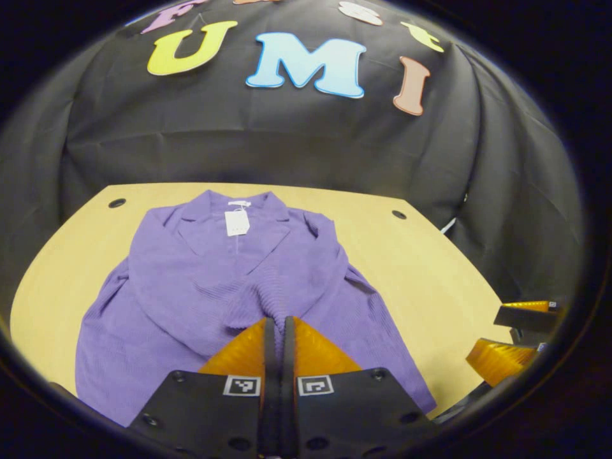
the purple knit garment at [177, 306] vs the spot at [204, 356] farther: the purple knit garment at [177, 306]
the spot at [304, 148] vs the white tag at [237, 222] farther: the spot at [304, 148]
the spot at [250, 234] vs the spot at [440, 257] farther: the spot at [440, 257]
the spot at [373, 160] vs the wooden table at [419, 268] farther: the spot at [373, 160]
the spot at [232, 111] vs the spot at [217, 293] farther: the spot at [232, 111]
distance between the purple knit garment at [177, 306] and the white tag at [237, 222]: 10.4 in
